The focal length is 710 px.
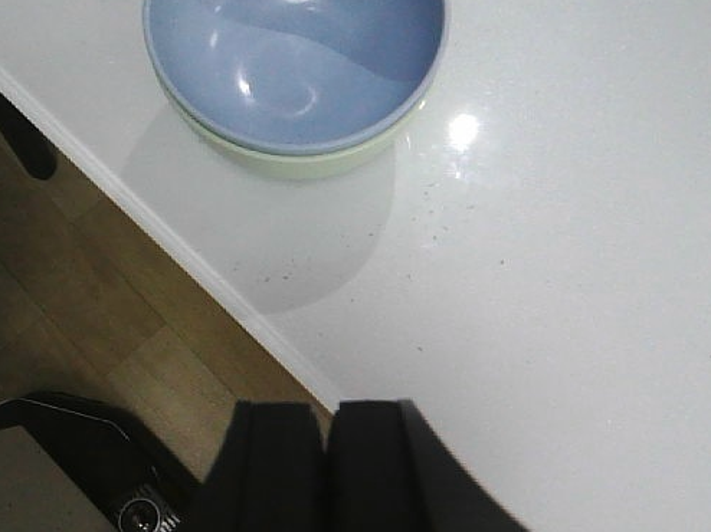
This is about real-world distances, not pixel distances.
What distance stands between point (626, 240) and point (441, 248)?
92 millimetres

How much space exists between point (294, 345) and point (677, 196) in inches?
8.24

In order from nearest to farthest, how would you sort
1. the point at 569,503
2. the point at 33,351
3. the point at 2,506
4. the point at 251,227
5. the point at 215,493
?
the point at 215,493, the point at 569,503, the point at 251,227, the point at 2,506, the point at 33,351

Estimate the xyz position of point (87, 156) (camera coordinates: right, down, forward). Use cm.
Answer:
(-13.9, -5.7, 36.1)

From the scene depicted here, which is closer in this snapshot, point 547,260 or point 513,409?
point 513,409

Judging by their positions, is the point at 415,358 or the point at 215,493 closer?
the point at 215,493

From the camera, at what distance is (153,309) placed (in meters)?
1.14

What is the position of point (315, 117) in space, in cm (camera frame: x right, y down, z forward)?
(-2.0, -7.6, 36.0)

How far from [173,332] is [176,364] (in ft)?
0.17

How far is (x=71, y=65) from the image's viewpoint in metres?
0.38

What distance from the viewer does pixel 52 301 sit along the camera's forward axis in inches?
44.92

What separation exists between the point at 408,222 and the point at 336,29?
0.11 metres

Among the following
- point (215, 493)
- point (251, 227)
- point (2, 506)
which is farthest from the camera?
point (2, 506)

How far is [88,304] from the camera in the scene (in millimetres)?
1142

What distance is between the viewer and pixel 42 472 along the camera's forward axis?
805 mm

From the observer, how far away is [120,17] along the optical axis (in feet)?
1.28

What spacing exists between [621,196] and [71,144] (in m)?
0.28

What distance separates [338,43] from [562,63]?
0.411ft

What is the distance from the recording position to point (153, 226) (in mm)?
351

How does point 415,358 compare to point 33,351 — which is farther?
point 33,351

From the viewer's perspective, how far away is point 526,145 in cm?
37.9

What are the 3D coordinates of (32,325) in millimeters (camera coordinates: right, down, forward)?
(-524, 97, 1125)

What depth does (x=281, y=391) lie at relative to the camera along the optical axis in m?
1.11
